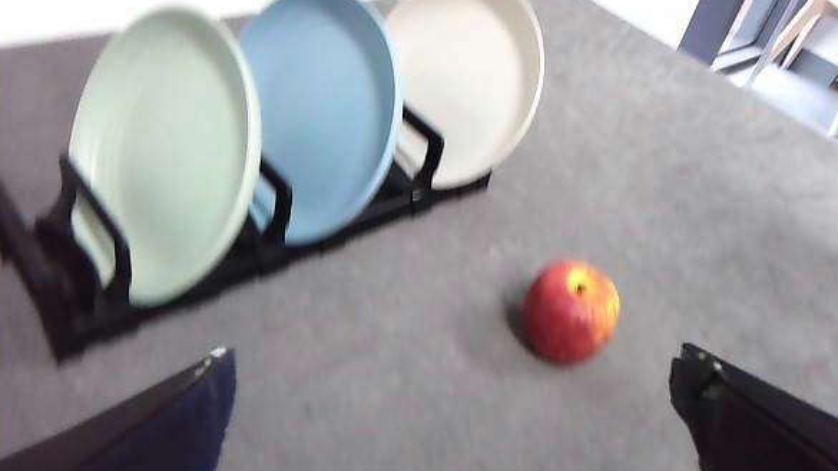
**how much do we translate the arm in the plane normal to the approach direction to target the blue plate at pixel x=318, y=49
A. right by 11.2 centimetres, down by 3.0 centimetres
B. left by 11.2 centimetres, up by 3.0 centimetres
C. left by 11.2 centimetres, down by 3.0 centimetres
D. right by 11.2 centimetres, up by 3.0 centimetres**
B. left by 11.2 centimetres, up by 3.0 centimetres

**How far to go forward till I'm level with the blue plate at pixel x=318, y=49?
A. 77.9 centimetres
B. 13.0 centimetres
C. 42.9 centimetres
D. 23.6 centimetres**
C. 42.9 centimetres

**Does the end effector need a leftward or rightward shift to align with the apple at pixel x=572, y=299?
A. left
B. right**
B. right

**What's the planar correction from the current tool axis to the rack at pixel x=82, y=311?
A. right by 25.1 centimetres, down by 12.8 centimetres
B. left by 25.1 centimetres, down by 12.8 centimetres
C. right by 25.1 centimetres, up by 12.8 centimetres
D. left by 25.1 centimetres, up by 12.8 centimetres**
B. left by 25.1 centimetres, down by 12.8 centimetres

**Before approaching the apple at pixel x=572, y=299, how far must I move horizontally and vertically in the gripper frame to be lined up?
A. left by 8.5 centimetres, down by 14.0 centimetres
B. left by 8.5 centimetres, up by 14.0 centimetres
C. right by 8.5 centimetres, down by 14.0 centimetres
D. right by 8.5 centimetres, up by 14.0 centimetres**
C. right by 8.5 centimetres, down by 14.0 centimetres

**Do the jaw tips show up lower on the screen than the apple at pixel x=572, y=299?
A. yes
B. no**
A. yes

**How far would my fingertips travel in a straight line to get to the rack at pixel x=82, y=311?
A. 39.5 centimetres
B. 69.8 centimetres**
A. 39.5 centimetres

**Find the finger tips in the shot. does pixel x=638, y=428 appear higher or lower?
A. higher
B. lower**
B. lower

